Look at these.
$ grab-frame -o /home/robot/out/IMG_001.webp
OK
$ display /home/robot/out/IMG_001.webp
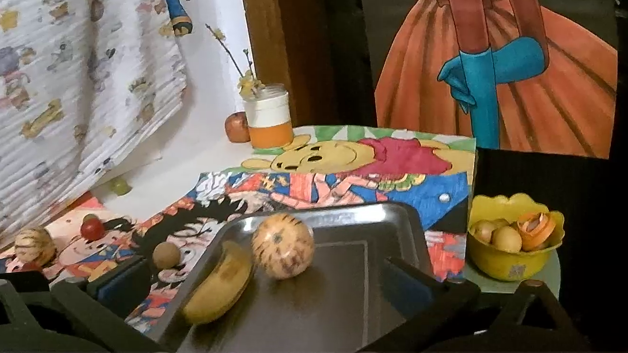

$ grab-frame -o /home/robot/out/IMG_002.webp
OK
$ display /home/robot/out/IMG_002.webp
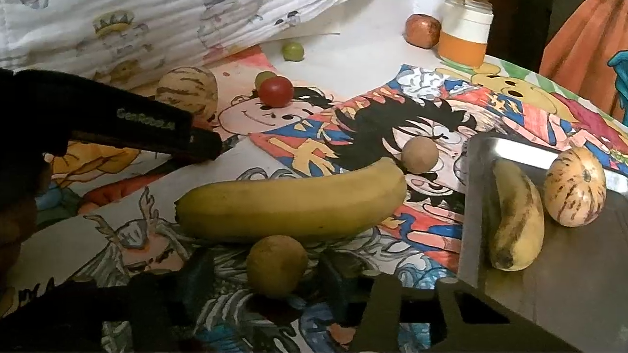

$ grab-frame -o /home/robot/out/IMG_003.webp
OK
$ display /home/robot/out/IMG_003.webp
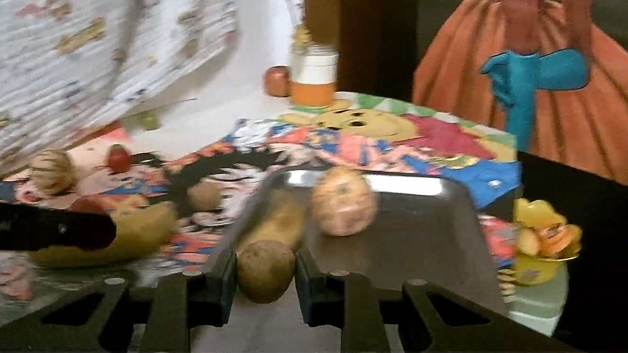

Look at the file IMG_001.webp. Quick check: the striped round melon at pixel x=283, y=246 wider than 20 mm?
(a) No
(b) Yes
b
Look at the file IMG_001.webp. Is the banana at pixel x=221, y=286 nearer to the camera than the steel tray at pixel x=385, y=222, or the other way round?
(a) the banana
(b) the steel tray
a
